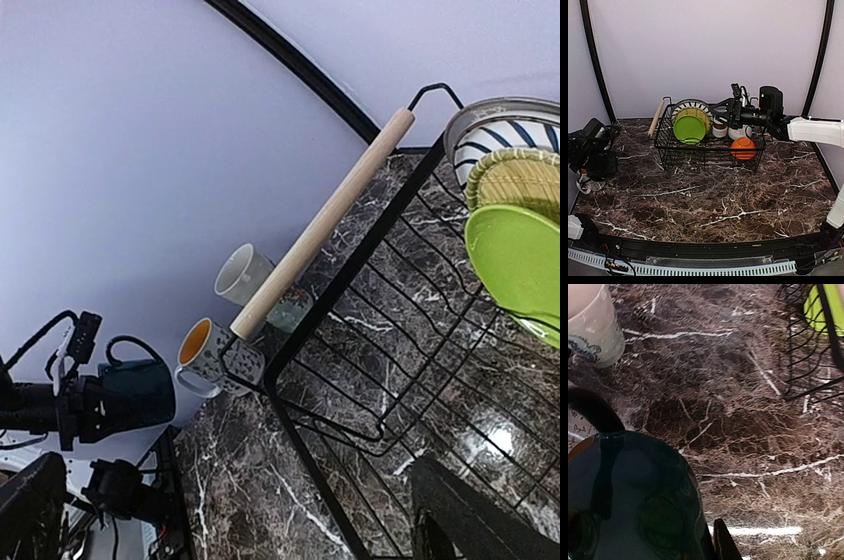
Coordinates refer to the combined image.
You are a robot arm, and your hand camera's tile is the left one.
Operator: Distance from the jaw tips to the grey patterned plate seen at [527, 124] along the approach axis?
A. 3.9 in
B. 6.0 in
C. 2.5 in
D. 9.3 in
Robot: B
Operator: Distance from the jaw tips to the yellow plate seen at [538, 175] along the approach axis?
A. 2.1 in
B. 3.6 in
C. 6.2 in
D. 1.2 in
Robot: C
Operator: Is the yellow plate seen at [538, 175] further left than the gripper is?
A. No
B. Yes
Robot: A
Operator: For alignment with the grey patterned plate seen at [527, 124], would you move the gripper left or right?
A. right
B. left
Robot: A
